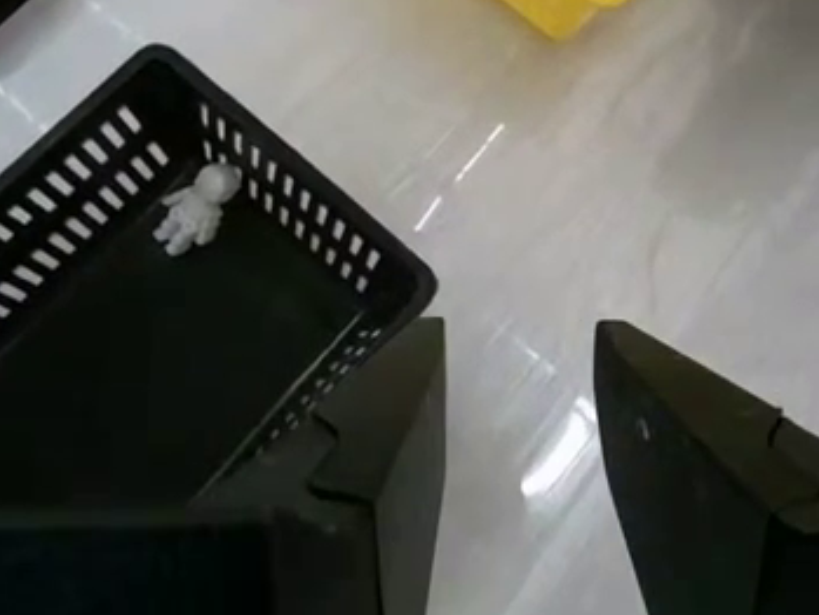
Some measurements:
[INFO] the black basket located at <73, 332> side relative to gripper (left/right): left
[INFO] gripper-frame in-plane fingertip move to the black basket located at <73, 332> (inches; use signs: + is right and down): -5.3, 2.5
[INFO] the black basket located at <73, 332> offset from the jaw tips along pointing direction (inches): 4.9
